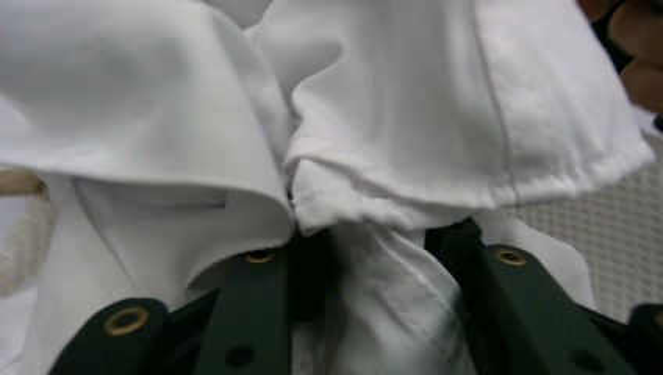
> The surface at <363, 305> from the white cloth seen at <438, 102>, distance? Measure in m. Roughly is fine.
Around 0.05 m.
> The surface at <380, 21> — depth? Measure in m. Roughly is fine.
Around 0.08 m.
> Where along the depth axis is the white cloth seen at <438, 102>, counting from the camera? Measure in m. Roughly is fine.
Around 0.07 m.
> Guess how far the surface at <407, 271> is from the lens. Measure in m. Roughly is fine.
Around 0.07 m.
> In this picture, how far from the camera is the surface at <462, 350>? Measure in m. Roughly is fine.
Around 0.07 m.
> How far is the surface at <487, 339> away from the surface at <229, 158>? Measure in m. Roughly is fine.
Around 0.07 m.
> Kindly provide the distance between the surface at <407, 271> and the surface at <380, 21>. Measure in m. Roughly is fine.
Around 0.06 m.
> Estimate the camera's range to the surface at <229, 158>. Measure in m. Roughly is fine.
Around 0.08 m.
